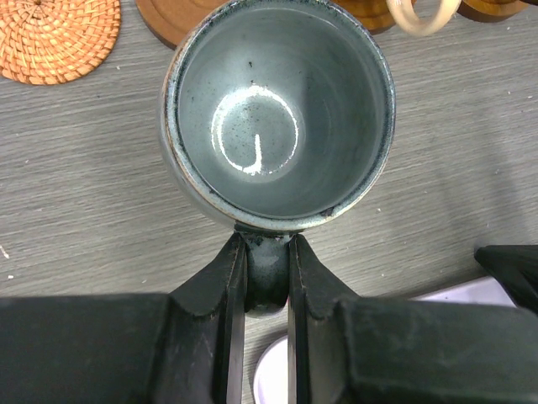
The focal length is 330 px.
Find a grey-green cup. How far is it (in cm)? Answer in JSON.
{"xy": [277, 107], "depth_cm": 13.9}
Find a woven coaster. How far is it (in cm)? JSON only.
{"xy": [55, 41], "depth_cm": 22.5}
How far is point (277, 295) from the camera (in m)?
0.12
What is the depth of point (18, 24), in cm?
22.2
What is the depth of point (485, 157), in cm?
28.4
